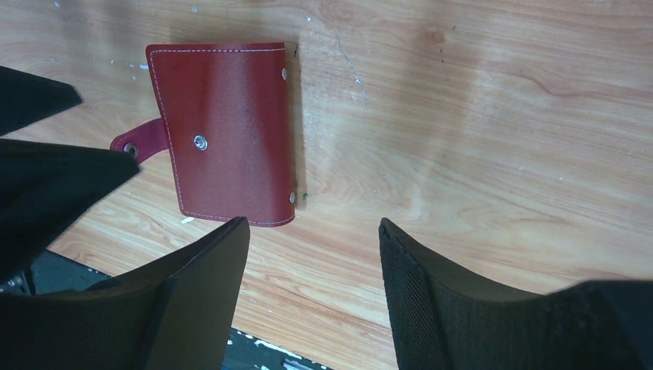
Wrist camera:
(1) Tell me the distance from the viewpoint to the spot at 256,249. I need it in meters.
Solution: roughly 0.247 m
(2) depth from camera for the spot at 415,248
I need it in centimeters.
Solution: roughly 10.4 cm
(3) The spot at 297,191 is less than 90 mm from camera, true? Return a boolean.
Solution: false
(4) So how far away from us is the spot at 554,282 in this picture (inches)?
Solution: roughly 7.4 in
